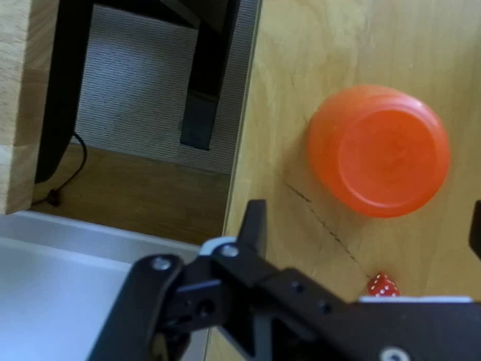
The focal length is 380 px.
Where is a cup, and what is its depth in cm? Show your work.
Location: (391, 156)
Edge pixels: (348, 207), (405, 93)
Span in pixels = sqrt((405 - 348)^2 + (207 - 93)^2) = 127 px
True span: about 5.6 cm
Depth = focal length * true span / span in pixels = 380 * 5.6 / 127 = 16.8 cm
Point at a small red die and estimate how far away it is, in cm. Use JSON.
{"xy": [382, 285], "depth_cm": 26.1}
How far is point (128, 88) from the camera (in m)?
1.026
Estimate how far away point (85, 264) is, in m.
0.906
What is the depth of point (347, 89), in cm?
23.7
